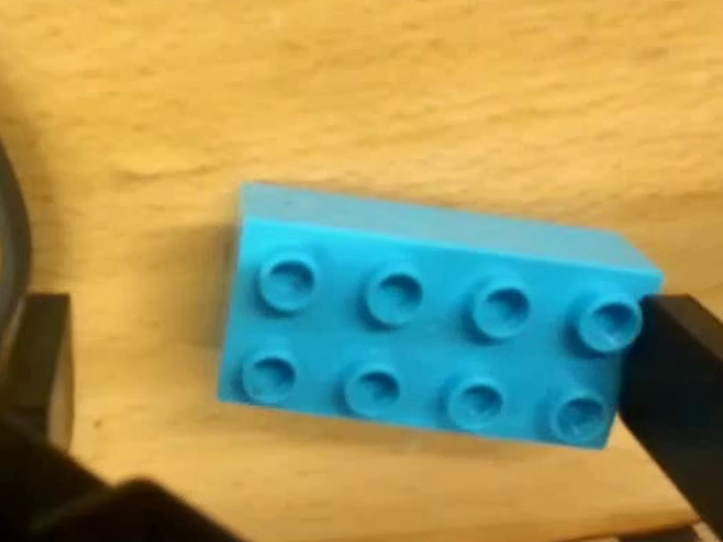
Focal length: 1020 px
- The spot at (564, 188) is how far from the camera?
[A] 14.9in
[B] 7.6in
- B
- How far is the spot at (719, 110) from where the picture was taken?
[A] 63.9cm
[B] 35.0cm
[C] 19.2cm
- C
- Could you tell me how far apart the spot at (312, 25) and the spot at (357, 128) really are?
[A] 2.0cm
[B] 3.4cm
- A
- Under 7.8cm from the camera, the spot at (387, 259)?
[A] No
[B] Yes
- A
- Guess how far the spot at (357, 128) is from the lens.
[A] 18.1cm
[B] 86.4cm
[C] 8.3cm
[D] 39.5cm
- A
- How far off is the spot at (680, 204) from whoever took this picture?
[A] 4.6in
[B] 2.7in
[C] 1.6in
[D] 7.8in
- D
